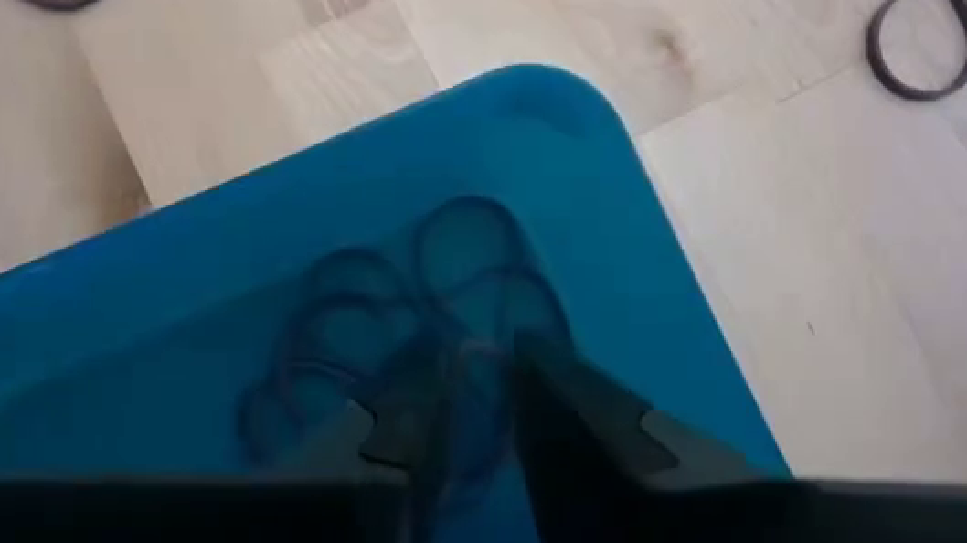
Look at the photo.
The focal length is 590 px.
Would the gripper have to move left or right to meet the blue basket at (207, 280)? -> Left
